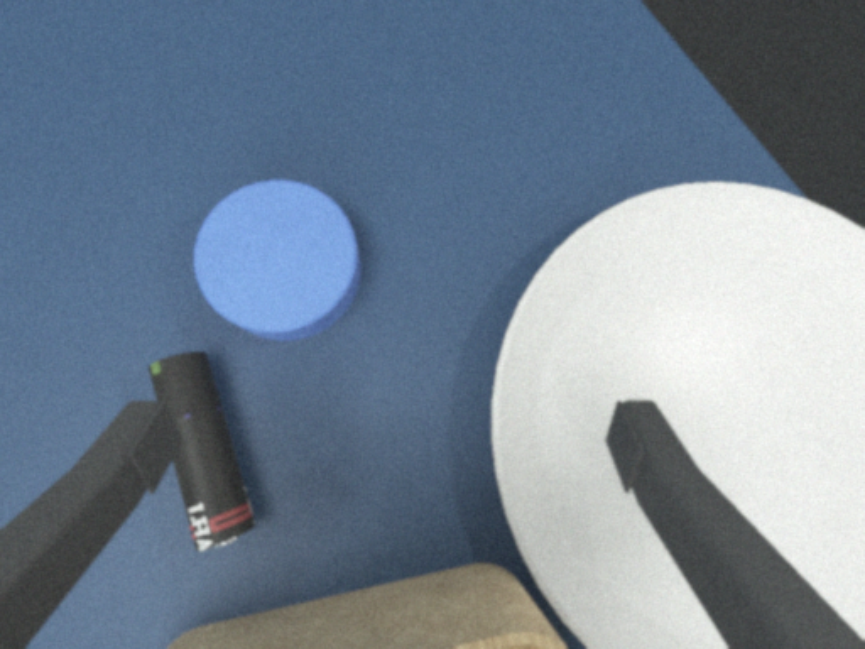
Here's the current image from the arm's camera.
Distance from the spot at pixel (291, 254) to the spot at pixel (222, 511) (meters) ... 0.097m
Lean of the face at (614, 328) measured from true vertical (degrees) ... 90 degrees
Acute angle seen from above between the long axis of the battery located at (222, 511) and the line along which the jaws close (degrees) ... 70 degrees
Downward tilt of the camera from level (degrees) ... 78 degrees
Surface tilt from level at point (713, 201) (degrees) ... 39 degrees
